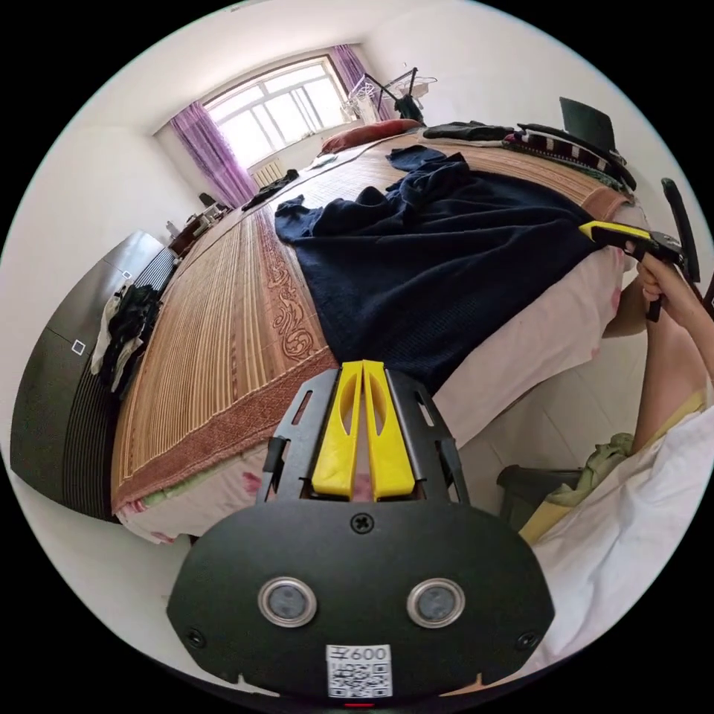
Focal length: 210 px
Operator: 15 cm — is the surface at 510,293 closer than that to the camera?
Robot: No
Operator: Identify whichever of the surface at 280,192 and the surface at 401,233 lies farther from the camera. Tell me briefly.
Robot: The surface at 280,192, I'd say.
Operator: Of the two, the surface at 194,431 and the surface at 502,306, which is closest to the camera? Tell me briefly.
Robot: Should be the surface at 502,306.
